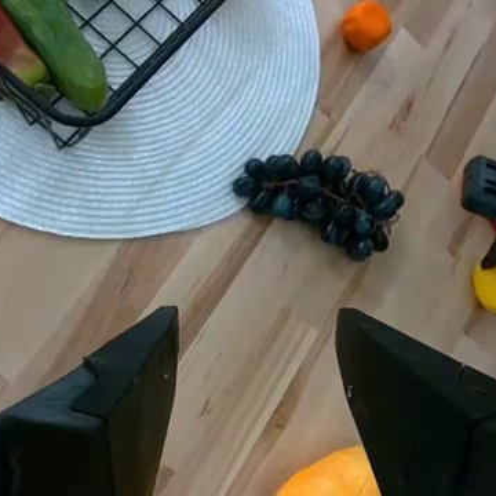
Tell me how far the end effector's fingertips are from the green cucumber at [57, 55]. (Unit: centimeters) approximately 27.2 cm
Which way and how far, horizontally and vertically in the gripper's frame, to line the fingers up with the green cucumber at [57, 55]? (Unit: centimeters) 12.4 cm left, 7.8 cm up
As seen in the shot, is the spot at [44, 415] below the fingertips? yes
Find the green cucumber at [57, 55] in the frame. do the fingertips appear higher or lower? lower
